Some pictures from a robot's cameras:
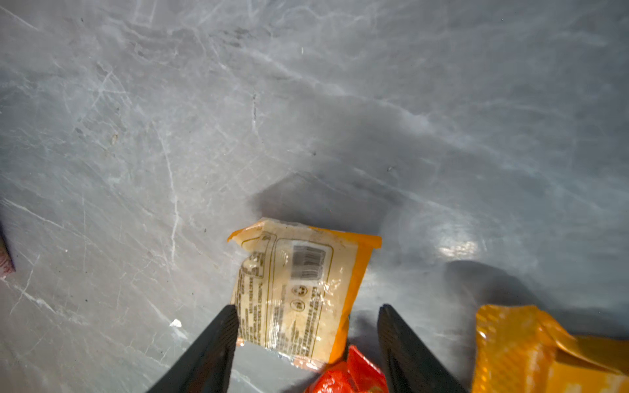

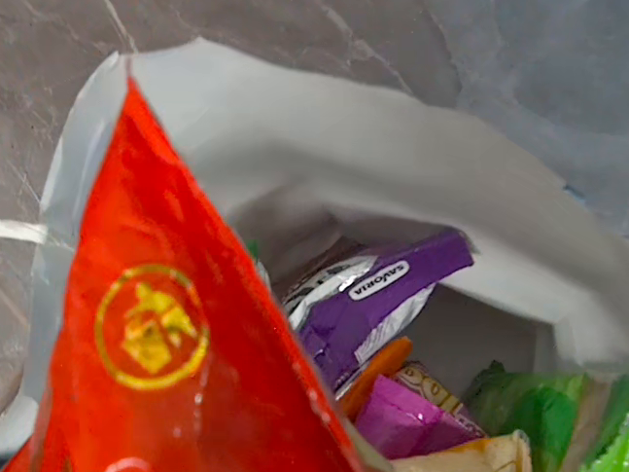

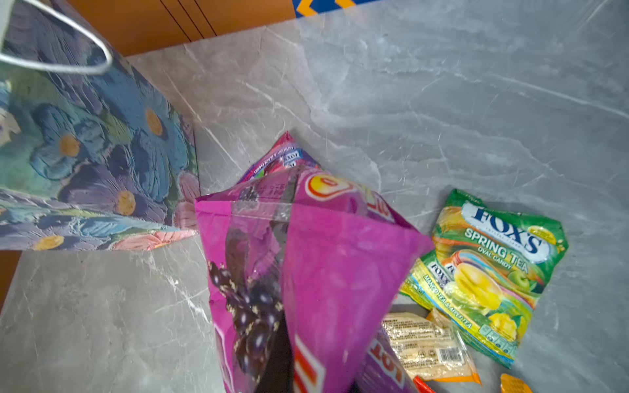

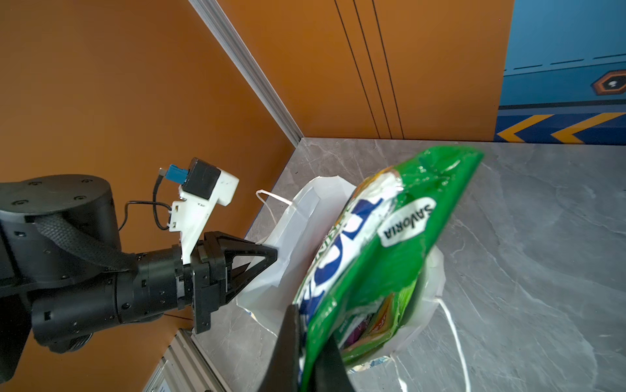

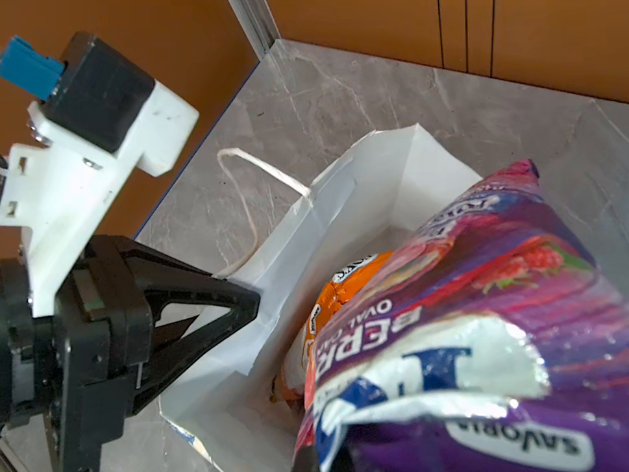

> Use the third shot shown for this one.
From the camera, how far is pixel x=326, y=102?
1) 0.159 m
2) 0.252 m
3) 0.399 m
3
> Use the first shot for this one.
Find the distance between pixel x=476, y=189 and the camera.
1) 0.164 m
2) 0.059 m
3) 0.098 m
3
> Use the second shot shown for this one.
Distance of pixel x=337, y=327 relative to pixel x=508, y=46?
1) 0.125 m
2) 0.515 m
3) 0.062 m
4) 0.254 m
4
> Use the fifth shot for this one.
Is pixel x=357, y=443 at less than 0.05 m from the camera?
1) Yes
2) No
2
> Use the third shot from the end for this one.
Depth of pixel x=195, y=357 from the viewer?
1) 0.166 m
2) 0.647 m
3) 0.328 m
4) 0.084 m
3
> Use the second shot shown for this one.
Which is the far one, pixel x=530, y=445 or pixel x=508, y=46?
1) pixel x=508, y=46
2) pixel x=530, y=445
1
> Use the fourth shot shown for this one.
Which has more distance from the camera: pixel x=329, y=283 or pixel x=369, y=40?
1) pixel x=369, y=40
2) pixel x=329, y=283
1
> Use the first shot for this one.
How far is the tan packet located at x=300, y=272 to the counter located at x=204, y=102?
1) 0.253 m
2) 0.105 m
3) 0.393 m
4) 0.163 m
2
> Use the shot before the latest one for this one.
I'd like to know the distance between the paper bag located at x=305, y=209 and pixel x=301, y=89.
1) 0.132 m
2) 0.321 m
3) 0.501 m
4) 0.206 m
3
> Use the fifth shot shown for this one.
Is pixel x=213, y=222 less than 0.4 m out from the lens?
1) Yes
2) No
2
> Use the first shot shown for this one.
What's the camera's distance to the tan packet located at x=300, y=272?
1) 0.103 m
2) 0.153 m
1
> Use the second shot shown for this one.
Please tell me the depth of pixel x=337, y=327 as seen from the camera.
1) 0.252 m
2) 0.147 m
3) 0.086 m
1
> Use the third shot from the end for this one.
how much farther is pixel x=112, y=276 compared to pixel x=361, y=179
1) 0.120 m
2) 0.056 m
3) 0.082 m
2
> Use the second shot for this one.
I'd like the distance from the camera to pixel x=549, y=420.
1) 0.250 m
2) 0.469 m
1
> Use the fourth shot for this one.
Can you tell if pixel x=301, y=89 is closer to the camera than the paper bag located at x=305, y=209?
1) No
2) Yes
1
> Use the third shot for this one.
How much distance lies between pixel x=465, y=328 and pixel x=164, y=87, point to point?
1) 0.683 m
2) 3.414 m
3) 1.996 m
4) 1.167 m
1
